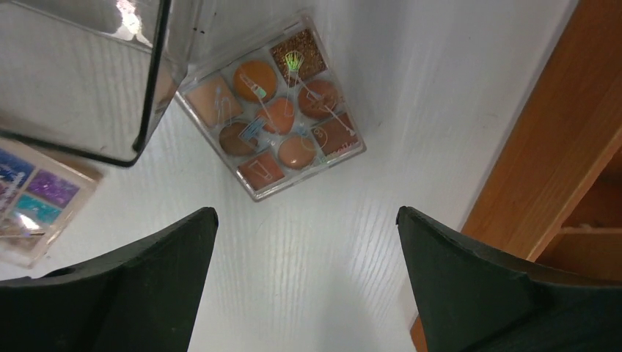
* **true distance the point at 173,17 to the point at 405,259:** 13.9 cm.
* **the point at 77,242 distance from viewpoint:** 17.8 cm.
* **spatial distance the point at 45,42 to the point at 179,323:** 11.9 cm.
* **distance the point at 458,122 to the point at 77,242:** 22.2 cm.
